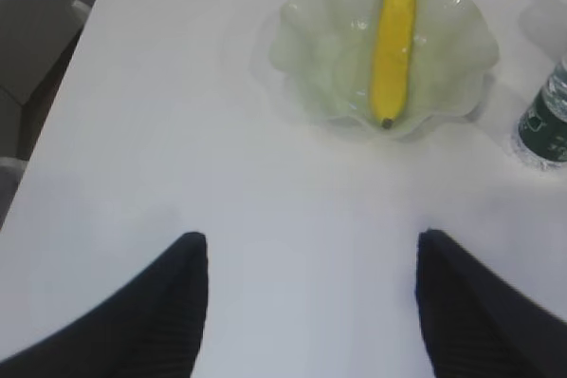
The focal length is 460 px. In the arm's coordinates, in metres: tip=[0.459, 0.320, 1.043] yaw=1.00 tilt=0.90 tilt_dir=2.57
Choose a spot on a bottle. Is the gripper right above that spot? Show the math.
Bottle: pixel (565, 116)
Spot straight below the gripper: (303, 365)
Offset right in the picture ≈ 0.203 m
Offset up in the picture ≈ 0.172 m
Picture right, in the arm's axes = (cos(yaw), sin(yaw)) = (cos(1.00), sin(1.00)) = (0.540, 0.841)
Picture up, in the arm's axes = (-sin(yaw), cos(yaw)) = (-0.841, 0.540)
Move = offset right × picture right + offset up × picture up = 0.203 × (0.540, 0.841) + 0.172 × (-0.841, 0.540) = (-0.035, 0.264) m
Goal = tip + move = (0.459, 0.320) + (-0.035, 0.264) = (0.424, 0.584) m
Length of the move = √((-0.035)² + 0.264²) = 0.266 m
Lined up (within 0.02 m)? 0.266 ≥ 0.02, so no
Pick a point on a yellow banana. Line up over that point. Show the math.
Yellow banana: pixel (396, 18)
Spot straight below the gripper: (303, 365)
Offset right in the picture ≈ 0.091 m
Offset up in the picture ≈ 0.319 m
Picture right, in the arm's axes = (cos(yaw), sin(yaw)) = (cos(1.00), sin(1.00)) = (0.540, 0.841)
Picture up, in the arm's axes = (-sin(yaw), cos(yaw)) = (-0.841, 0.540)
Move = offset right × picture right + offset up × picture up = 0.091 × (0.540, 0.841) + 0.319 × (-0.841, 0.540) = (-0.219, 0.249) m
Goal = tip + move = (0.459, 0.320) + (-0.219, 0.249) = (0.240, 0.569) m
Length of the move = √((-0.219)² + 0.249²) = 0.332 m
Lined up already (within 0.02 m)? 0.332 ≥ 0.02, so no
